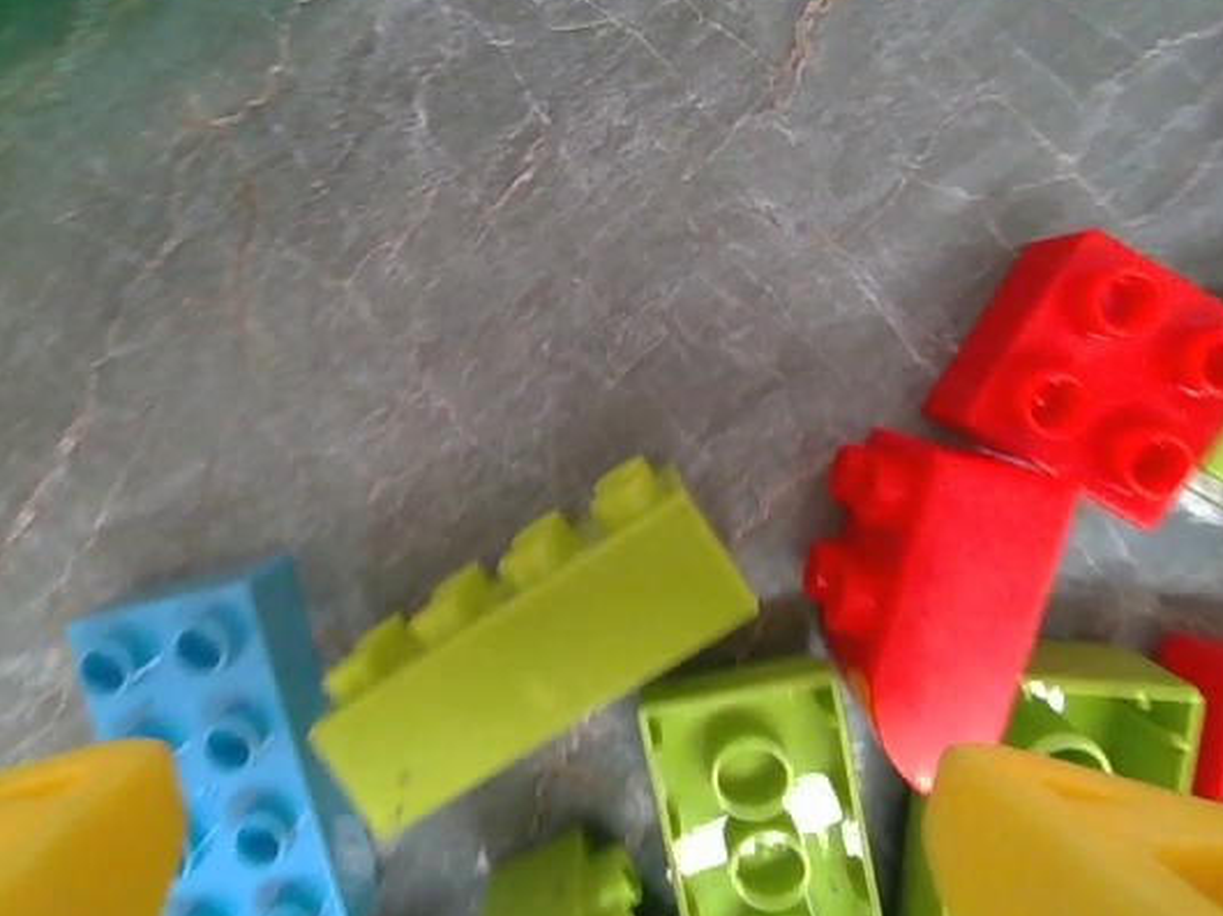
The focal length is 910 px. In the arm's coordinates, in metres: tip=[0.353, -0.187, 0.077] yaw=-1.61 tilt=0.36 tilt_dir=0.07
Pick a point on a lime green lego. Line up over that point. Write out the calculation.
Lime green lego: at (594, 605)
Where the gripper would land: (563, 678)
Offset right in the picture ~ 0.005 m
Offset up in the picture ~ 0.010 m
Picture right, in the arm's axes = (cos(yaw), sin(yaw)) = (cos(-1.61), sin(-1.61)) = (-0.039, -0.999)
Picture up, in the arm's axes = (-sin(yaw), cos(yaw)) = (0.999, -0.039)
Move = offset right * picture right + offset up * picture up = 0.005 * (-0.039, -0.999) + 0.010 * (0.999, -0.039) = (0.010, -0.005) m
New position = tip + move = (0.353, -0.187) + (0.010, -0.005) = (0.363, -0.192) m
Length of the move = sqrt(0.010**2 + (-0.005)**2) = 0.011 m
Lined up already (within 0.02 m)? 0.011 < 0.02, so yes
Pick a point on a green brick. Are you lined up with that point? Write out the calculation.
Green brick: at (744, 744)
Where the gripper would land: (563, 678)
Offset right in the picture ~ 0.028 m
Offset up in the picture ~ -0.018 m
Picture right, in the arm's axes = (cos(yaw), sin(yaw)) = (cos(-1.61), sin(-1.61)) = (-0.039, -0.999)
Picture up, in the arm's axes = (-sin(yaw), cos(yaw)) = (0.999, -0.039)
Move = offset right * picture right + offset up * picture up = 0.028 * (-0.039, -0.999) + (-0.018) * (0.999, -0.039) = (-0.019, -0.027) m
New position = tip + move = (0.353, -0.187) + (-0.019, -0.027) = (0.334, -0.214) m
Length of the move = sqrt((-0.019)**2 + (-0.027)**2) = 0.033 m
Lined up (within 0.02 m)? 0.033 >= 0.02, so no
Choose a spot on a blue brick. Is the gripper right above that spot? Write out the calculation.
Blue brick: at (206, 665)
Where the gripper would land: (563, 678)
Offset right in the picture ~ -0.056 m
Offset up in the picture ~ -0.003 m
Picture right, in the arm's axes = (cos(yaw), sin(yaw)) = (cos(-1.61), sin(-1.61)) = (-0.039, -0.999)
Picture up, in the arm's axes = (-sin(yaw), cos(yaw)) = (0.999, -0.039)
Move = offset right * picture right + offset up * picture up = -0.056 * (-0.039, -0.999) + (-0.003) * (0.999, -0.039) = (-0.001, 0.056) m
New position = tip + move = (0.353, -0.187) + (-0.001, 0.056) = (0.352, -0.131) m
Length of the move = sqrt((-0.001)**2 + 0.056**2) = 0.056 m
Lined up (within 0.02 m)? 0.056 >= 0.02, so no
